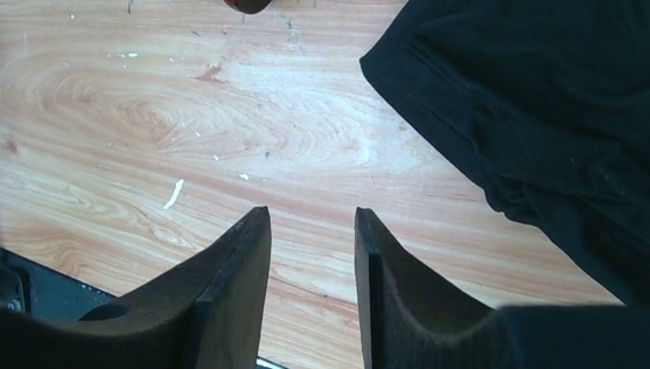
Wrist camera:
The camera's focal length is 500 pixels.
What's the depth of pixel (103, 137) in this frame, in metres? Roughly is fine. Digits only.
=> 0.40
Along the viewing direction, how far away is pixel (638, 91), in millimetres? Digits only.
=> 184
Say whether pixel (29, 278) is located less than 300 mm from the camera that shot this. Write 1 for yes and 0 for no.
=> 0
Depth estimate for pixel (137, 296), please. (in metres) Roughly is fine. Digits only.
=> 0.08
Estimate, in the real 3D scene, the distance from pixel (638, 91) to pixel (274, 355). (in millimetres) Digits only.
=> 288
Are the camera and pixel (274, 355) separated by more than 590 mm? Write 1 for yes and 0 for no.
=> 0
